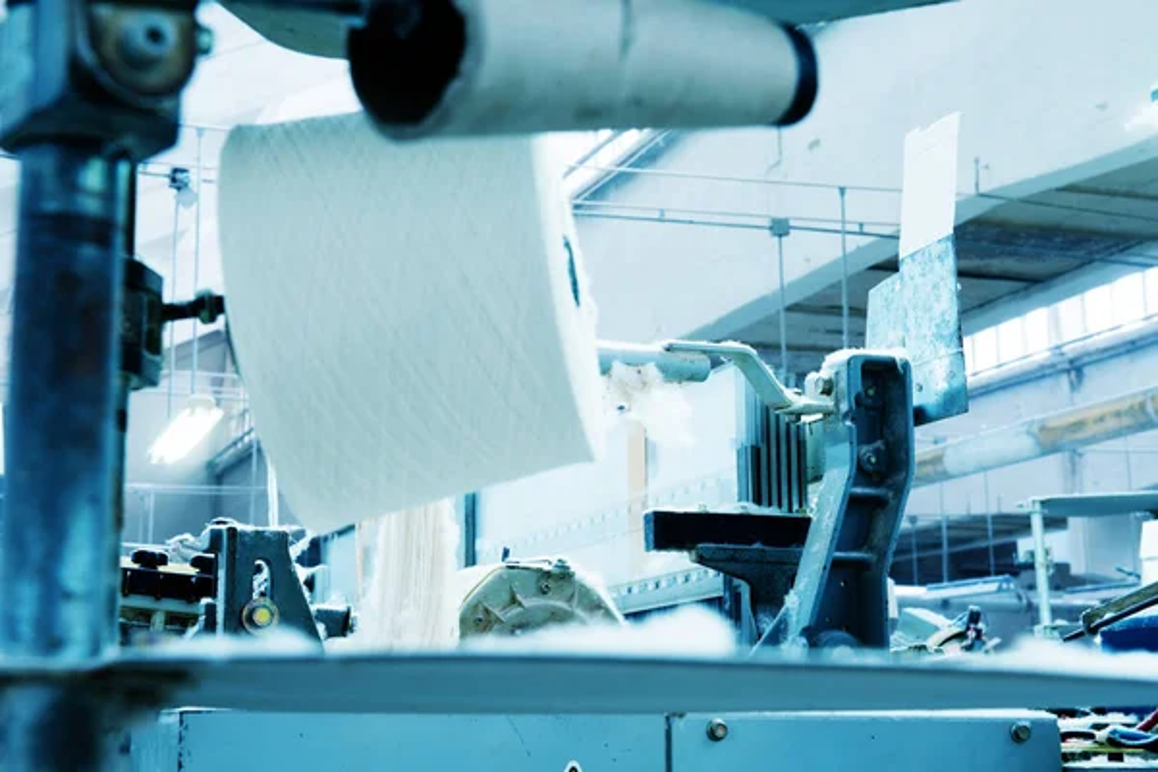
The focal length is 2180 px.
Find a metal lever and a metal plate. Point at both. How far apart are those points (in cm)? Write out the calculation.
Metal lever: pixel (757, 377), depth ≈ 171.6 cm
Metal plate: pixel (925, 329), depth ≈ 177.9 cm
Difference across the image ≈ 14.7 cm
Depth difference = 177.9 - 171.6 = 6.3 cm
Straight-line distance = √(difference across the image² + depth difference²) = √(14.7² + 6.3²) = 16.0 cm
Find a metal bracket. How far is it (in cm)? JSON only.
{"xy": [857, 502], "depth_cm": 173.7}
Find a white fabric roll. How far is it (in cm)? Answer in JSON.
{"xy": [404, 315], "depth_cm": 96.7}
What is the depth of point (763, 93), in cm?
94.2
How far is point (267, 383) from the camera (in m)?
0.97
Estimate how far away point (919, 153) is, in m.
1.75
